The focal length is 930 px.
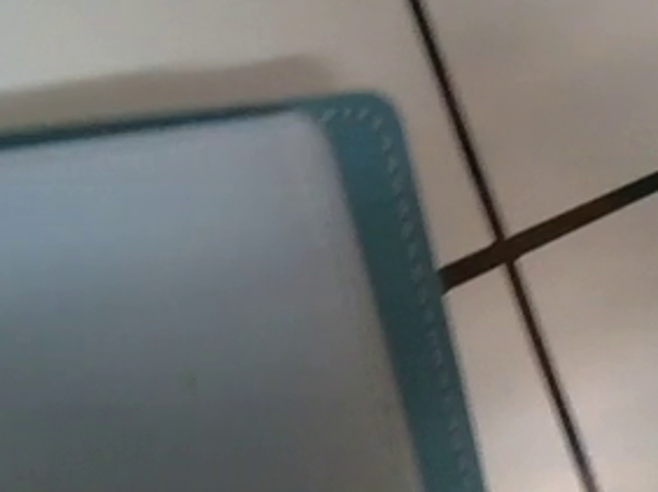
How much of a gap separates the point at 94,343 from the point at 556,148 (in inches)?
4.03

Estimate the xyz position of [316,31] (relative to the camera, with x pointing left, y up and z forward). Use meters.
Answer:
(0.001, 0.031, 0.143)

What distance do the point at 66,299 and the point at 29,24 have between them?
0.038 meters

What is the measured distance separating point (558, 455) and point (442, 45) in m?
0.072

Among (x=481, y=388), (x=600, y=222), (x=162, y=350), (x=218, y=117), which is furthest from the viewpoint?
(x=600, y=222)

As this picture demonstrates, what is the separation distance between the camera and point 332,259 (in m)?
0.116

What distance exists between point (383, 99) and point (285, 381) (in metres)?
0.046

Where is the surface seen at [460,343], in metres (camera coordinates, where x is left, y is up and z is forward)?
(-0.021, -0.016, 0.146)

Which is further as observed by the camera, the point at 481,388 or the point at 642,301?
the point at 642,301

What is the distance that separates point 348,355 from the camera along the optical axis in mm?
115

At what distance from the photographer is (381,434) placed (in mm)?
116

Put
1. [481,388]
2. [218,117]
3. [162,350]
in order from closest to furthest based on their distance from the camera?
[162,350], [218,117], [481,388]

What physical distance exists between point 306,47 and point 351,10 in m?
0.012

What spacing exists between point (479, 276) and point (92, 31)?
6.8 cm

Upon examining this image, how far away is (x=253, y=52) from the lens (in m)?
0.136

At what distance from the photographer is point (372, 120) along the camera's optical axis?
13.2 centimetres

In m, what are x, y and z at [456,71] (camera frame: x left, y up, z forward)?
(-0.022, 0.029, 0.159)

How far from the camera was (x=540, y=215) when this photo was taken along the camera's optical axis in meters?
0.164

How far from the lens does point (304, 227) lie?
0.115m

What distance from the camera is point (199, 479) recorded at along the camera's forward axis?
0.099 meters

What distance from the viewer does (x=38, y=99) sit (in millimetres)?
117

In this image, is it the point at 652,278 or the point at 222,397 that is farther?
the point at 652,278

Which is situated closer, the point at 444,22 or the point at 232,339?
the point at 232,339
